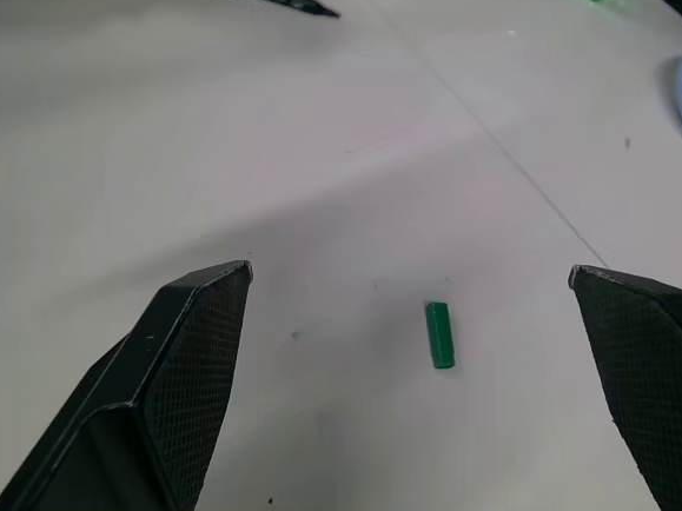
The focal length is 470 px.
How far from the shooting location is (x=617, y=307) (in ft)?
0.278

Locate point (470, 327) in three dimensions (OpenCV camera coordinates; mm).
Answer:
(68, 38, 244)

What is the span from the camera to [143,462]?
2.42 inches

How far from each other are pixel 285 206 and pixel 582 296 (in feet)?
0.594

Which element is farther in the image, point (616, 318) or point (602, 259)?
point (602, 259)

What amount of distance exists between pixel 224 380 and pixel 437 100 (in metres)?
0.318

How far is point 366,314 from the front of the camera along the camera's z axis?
9.17 inches

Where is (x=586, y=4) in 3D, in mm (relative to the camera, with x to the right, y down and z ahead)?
(285, -293, 534)

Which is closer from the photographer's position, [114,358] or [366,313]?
[114,358]

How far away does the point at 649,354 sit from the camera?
0.244 feet

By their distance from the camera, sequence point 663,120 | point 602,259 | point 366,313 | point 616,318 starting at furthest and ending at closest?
point 663,120, point 602,259, point 366,313, point 616,318

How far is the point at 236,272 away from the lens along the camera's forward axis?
0.095 metres

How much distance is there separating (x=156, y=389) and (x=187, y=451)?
0.015m

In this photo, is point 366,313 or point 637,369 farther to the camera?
point 366,313

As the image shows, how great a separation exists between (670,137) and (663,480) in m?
0.455

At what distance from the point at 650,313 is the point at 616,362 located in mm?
15

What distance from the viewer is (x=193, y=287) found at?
78mm

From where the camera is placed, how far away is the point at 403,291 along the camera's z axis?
0.812 ft

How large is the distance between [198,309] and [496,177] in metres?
0.293

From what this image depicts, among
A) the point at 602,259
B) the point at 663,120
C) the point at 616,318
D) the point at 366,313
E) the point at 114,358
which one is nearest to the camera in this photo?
the point at 114,358

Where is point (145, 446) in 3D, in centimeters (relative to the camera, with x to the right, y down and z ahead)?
(-2.5, 2.5, 6.0)

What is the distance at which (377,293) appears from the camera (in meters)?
0.242

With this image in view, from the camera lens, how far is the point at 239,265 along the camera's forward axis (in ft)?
0.324
